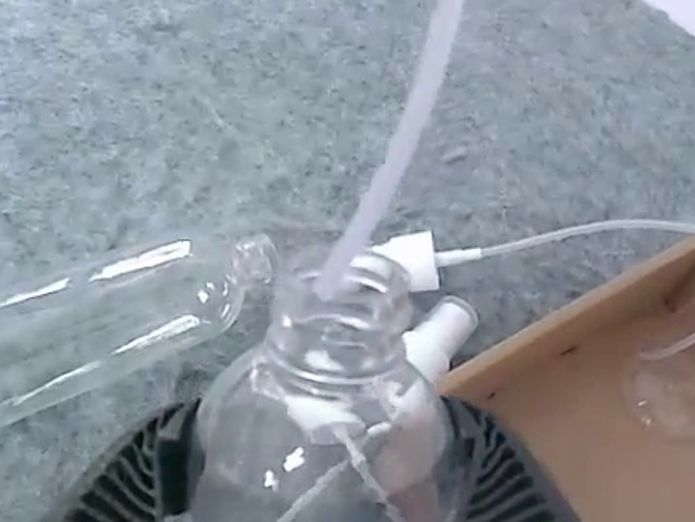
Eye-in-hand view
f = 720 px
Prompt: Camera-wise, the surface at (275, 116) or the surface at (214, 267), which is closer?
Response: surface at (214, 267)

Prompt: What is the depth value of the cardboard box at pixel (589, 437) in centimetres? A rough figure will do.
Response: 28

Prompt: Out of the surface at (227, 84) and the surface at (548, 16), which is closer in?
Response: surface at (227, 84)

